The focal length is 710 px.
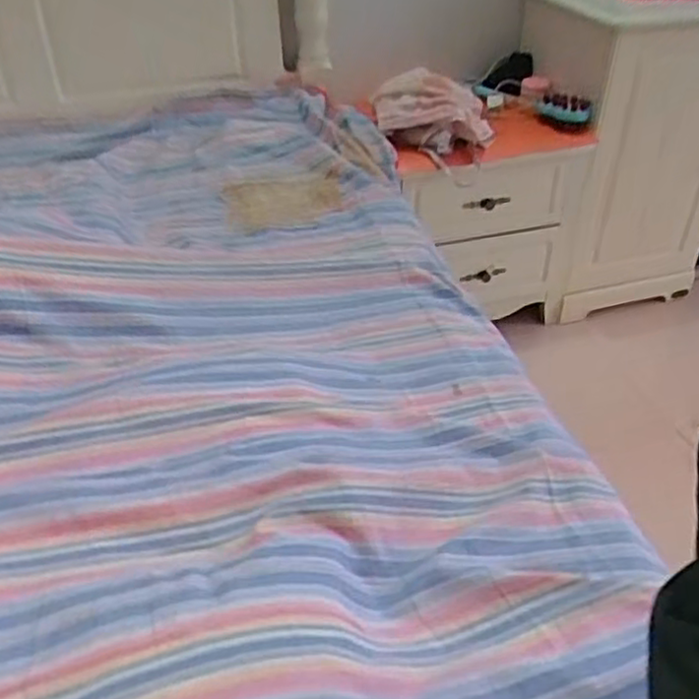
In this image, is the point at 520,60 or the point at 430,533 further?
the point at 520,60

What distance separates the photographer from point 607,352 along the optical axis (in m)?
1.83

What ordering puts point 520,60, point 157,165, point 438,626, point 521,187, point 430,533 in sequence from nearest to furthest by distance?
point 438,626 → point 430,533 → point 157,165 → point 521,187 → point 520,60

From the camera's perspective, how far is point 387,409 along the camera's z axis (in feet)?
2.74

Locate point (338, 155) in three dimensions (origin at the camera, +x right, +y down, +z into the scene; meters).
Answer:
(-0.023, -0.388, 1.410)

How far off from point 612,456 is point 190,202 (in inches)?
45.41

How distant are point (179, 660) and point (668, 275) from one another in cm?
177.8

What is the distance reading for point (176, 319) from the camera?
0.94 m

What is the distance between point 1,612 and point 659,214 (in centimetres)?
173.3

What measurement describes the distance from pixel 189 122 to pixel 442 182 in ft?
1.84

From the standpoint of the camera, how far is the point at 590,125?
1.57 m

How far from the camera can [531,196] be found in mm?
1608

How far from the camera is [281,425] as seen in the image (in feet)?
2.48

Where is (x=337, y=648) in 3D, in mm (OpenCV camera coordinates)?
(-9, 228, 538)

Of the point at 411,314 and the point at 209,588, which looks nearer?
the point at 209,588

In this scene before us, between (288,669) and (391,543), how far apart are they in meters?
0.20

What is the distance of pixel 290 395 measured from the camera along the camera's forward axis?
0.80 meters

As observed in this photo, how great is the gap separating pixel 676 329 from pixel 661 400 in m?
0.23

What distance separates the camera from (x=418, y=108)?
1.48m

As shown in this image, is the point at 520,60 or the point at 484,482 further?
the point at 520,60

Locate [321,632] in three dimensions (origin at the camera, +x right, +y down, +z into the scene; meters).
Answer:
(-0.022, 0.218, 0.543)

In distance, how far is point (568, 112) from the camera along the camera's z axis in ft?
5.22

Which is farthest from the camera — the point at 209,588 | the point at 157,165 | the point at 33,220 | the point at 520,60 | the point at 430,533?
the point at 520,60
